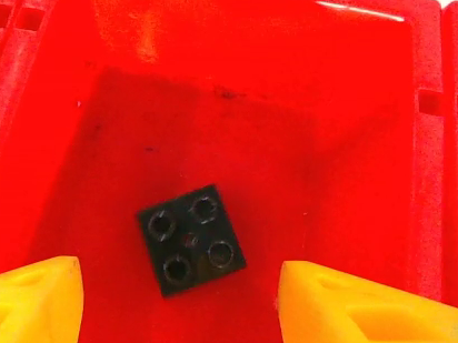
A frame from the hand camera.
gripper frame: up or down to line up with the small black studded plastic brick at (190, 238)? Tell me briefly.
Shift down.
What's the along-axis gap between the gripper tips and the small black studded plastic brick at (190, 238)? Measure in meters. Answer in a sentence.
Counting only the direction the gripper points, the small black studded plastic brick at (190, 238) is ahead of the jaw tips by 0.055 m.
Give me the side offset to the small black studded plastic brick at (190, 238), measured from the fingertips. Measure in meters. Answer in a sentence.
The side-to-side move that centers the gripper on the small black studded plastic brick at (190, 238) is 0.003 m to the right.
